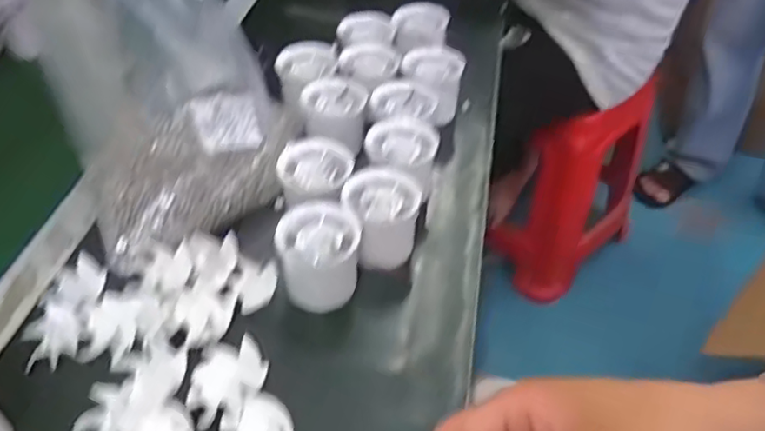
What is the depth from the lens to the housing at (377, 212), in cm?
46.3
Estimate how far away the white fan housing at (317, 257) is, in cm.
44.3
